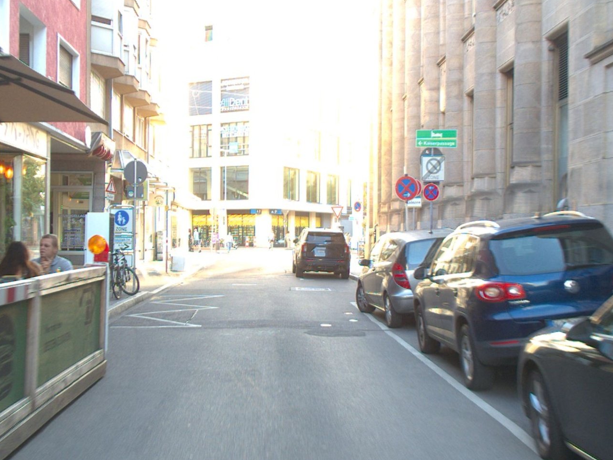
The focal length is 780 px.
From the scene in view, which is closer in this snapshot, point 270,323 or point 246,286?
point 270,323

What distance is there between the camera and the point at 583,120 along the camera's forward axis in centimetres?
1344

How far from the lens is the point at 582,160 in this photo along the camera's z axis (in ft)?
44.2

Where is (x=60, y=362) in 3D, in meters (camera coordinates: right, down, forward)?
(-2.17, 1.12, 6.78)

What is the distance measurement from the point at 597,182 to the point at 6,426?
34.3 ft

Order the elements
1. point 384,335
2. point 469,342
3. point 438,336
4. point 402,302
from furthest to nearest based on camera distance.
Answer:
point 402,302 > point 384,335 > point 438,336 > point 469,342

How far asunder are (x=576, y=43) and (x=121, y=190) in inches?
824

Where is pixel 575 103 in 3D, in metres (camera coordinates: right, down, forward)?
(4.73, -2.11, 13.79)

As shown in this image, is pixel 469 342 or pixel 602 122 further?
pixel 602 122

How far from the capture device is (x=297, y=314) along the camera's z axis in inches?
593

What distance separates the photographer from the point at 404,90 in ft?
112

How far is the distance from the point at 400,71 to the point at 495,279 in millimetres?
27503

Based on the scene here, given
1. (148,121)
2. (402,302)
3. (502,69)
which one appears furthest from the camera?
(148,121)

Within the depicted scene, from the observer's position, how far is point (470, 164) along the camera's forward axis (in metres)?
23.8

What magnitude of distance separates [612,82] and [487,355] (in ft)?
21.9

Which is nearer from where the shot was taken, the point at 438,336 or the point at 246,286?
the point at 438,336

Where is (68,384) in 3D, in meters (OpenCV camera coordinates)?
(-2.14, 1.32, 6.89)

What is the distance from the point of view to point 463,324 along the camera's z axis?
852 centimetres

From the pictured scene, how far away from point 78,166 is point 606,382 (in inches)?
989

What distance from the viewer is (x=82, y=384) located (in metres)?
7.31

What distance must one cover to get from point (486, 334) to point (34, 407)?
14.0 feet

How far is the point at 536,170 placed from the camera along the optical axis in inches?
676

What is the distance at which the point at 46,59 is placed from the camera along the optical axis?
66.0 feet
